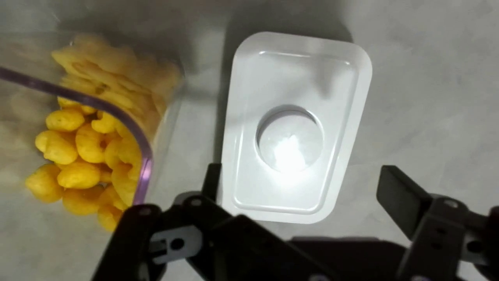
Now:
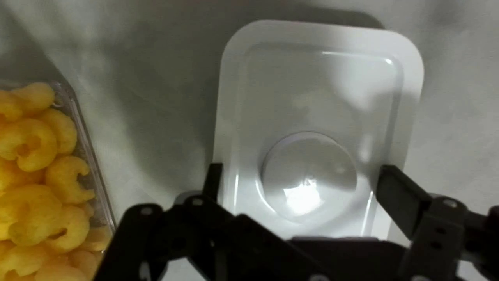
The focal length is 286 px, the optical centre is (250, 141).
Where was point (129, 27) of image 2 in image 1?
[162, 14]
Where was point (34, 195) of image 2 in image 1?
[91, 143]
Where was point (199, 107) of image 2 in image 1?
[213, 83]
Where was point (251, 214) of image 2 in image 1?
[247, 166]
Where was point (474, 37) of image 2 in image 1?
[414, 52]
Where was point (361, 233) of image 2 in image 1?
[322, 182]
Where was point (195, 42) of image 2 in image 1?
[215, 32]
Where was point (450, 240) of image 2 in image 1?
on the gripper
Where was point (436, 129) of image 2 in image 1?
[380, 114]
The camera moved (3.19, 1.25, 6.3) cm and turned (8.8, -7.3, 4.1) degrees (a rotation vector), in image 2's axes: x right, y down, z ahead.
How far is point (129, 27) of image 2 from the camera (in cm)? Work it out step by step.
In image 1: (162, 14)
Lens distortion: small
With the camera's turn undone = (162, 14) rotated by (-8.8, 7.3, -4.1) degrees = (197, 71)
Parallax in x = 197 − 129 = 68 px
Pixels from centre = 197 − 250 = -53 px
Depth = (focal length × move right − pixels from centre × move ahead) ÷ parallax = (286 × 3.19 − (-53) × 6.3) ÷ 68 = (912.34 − (-333.9)) ÷ 68 = 1246.24 ÷ 68 = 18.3 cm
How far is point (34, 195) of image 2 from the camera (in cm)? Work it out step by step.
In image 1: (91, 143)
Lens distortion: small
With the camera's turn undone = (91, 143) rotated by (-8.8, 7.3, -4.1) degrees = (136, 196)
Parallax in x = 136 − 34 = 102 px
Pixels from centre = 136 − 250 = -114 px
Depth = (focal length × move right − pixels from centre × move ahead) ÷ parallax = (286 × 3.19 − (-114) × 6.3) ÷ 102 = (912.34 − (-718.2)) ÷ 102 = 1630.54 ÷ 102 = 16.0 cm
